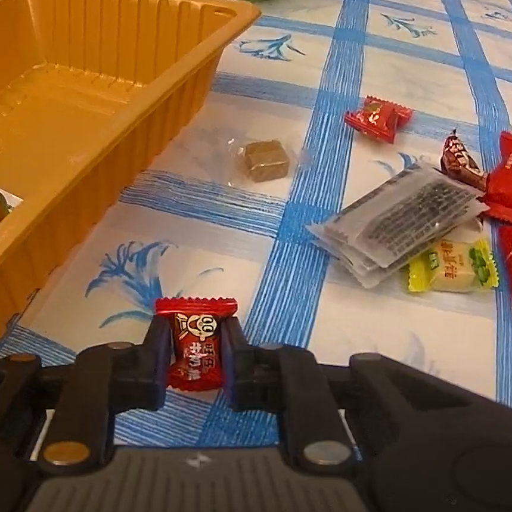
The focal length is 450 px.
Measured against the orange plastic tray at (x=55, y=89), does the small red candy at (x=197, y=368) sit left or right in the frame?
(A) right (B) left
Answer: A
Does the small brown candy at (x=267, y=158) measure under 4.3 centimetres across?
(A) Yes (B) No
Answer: A
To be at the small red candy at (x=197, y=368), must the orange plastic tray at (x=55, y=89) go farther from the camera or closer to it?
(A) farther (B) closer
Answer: B
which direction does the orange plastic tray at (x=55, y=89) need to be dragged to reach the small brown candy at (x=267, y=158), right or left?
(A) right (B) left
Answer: A
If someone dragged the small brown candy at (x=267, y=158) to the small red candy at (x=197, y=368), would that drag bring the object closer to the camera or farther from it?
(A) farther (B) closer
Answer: B
